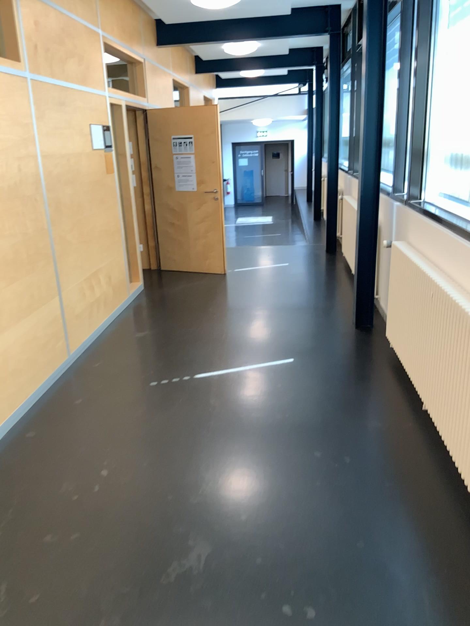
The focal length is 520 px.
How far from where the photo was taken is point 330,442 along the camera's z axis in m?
2.85

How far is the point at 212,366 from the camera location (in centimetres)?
387

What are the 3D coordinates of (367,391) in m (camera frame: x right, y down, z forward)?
(0.86, 0.55, 3.39)

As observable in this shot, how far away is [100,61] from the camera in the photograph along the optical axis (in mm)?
4801

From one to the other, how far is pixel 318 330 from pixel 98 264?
80.2 inches

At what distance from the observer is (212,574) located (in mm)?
2014

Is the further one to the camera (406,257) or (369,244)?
(369,244)

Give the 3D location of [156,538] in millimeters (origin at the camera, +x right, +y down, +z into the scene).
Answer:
(-328, 983, 2217)

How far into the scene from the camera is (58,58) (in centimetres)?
392

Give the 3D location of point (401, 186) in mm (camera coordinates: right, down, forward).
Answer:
(1410, -1014, 4406)

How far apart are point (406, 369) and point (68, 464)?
2125mm

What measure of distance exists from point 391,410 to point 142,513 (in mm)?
1591

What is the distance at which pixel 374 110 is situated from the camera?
4.02 meters

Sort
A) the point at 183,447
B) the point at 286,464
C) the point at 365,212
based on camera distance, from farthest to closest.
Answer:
the point at 365,212
the point at 183,447
the point at 286,464

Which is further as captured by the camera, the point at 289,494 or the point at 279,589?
the point at 289,494

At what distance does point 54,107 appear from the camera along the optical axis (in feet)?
12.4

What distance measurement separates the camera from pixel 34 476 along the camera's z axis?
2656 mm

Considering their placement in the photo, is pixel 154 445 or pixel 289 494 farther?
pixel 154 445

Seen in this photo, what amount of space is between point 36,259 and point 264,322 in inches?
80.9

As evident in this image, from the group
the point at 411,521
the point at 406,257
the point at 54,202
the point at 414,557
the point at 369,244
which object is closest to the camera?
the point at 414,557

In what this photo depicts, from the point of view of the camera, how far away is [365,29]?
391cm

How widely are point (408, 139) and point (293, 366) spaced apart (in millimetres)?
2094

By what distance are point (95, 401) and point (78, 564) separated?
1.42 metres
